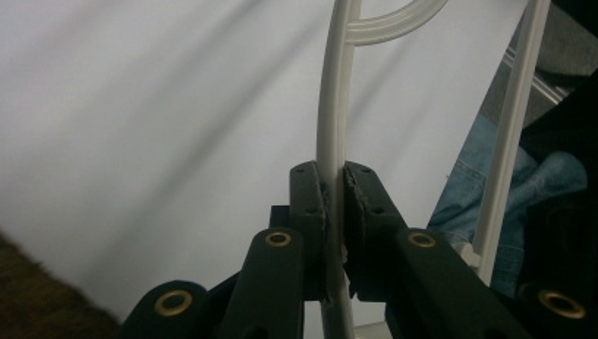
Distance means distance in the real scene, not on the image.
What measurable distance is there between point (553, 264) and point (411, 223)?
16.0cm

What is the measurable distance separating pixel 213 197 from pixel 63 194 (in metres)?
0.093

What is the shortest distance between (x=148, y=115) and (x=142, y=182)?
50 mm

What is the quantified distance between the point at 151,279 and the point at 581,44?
6.530ft

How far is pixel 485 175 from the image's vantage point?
39.4cm

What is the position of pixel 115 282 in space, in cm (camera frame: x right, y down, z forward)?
(-11.5, 7.1, 19.9)

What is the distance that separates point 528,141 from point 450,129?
0.300 meters

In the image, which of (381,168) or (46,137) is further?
(381,168)

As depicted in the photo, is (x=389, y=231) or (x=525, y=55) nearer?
(x=389, y=231)

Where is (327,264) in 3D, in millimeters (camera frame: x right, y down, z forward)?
(8, 26, 88)

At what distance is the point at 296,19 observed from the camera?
0.933 feet

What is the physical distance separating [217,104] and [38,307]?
0.550ft

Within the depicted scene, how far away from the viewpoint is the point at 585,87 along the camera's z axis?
0.437 meters

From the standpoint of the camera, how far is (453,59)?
0.319m

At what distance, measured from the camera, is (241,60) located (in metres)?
0.261

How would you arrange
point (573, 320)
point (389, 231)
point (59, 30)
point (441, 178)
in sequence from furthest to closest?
point (441, 178), point (59, 30), point (389, 231), point (573, 320)

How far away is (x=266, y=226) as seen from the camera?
0.230m

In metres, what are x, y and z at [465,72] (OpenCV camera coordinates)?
(0.168, -0.098, 0.317)

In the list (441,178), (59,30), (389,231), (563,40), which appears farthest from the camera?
(563,40)

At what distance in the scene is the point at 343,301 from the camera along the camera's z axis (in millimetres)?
86

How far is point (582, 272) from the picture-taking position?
282 mm

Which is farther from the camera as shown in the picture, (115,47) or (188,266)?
(115,47)

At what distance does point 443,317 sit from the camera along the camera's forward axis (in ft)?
0.162
